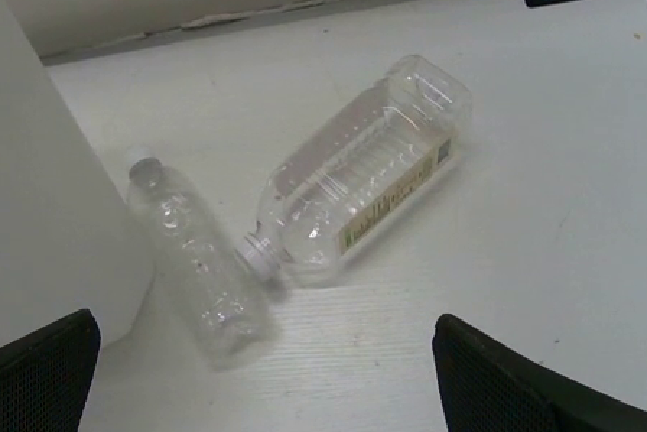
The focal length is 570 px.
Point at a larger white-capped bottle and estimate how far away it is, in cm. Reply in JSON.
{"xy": [347, 179], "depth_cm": 45.6}
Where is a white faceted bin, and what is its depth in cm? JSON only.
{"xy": [0, 233], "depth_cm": 30.6}
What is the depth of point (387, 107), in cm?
47.8
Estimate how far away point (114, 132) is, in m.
0.595
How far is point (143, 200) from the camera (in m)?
0.554
